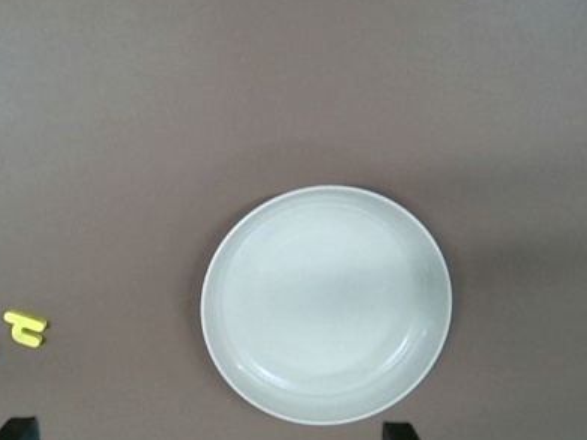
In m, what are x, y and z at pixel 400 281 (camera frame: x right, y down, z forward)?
(0.086, 0.050, 0.479)

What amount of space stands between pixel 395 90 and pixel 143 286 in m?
0.254

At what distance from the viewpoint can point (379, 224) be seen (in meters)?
0.465

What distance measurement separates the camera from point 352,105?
45.4cm

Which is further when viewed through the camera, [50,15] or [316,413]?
[316,413]

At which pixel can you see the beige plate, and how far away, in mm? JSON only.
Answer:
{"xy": [326, 305], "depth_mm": 479}

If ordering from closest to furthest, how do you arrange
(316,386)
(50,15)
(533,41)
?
(50,15), (533,41), (316,386)

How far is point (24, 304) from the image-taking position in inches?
18.31

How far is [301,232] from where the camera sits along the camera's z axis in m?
0.465

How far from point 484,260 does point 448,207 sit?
0.054 m

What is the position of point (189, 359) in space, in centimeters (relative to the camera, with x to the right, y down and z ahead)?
(-8.8, 11.8, 48.4)

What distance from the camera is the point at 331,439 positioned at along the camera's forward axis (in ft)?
1.666

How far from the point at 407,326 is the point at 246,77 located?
239mm

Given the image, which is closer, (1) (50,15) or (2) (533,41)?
(1) (50,15)

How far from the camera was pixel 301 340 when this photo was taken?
48.3 centimetres

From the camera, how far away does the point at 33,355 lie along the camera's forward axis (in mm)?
474

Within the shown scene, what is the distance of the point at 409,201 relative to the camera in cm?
47.2

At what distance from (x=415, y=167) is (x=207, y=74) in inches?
6.98
